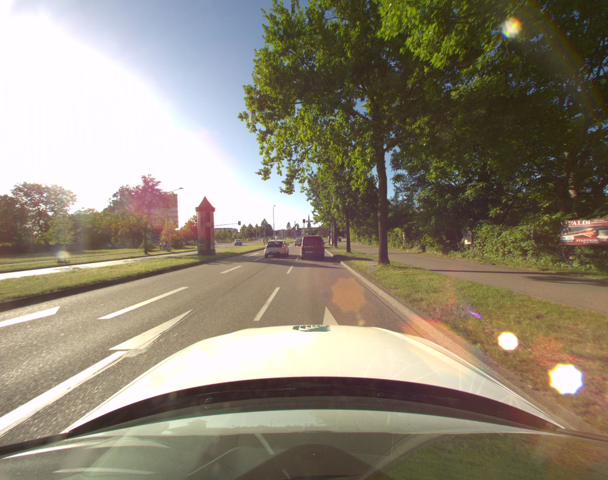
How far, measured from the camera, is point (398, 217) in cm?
2565

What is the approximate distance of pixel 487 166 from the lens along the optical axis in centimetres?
649

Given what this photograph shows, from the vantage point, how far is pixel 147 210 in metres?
31.3

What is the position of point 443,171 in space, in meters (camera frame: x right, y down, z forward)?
(3.76, -1.85, 6.30)

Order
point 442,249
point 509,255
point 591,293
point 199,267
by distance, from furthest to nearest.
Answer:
point 442,249 > point 199,267 > point 509,255 > point 591,293

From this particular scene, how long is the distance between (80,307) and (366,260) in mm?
12551

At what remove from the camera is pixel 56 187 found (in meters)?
68.2

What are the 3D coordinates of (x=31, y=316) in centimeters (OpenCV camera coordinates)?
(-580, 161, 477)

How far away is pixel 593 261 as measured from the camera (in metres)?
7.32

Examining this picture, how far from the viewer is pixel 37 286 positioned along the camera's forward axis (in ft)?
22.0

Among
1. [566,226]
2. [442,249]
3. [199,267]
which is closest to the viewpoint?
[566,226]

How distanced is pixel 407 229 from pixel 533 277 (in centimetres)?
1751

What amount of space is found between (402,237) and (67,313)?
2137 cm

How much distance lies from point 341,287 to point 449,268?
5452mm

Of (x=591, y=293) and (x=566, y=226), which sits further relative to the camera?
(x=566, y=226)

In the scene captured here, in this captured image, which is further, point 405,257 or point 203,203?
point 203,203

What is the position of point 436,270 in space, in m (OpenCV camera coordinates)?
(5.29, 1.28, 9.40)

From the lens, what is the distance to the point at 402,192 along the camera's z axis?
53.9 ft

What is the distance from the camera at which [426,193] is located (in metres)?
13.5

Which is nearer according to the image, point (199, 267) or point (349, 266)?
point (349, 266)

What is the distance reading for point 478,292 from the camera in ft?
17.8

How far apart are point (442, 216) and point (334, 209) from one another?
9.31 metres

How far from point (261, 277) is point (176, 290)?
3.14 meters
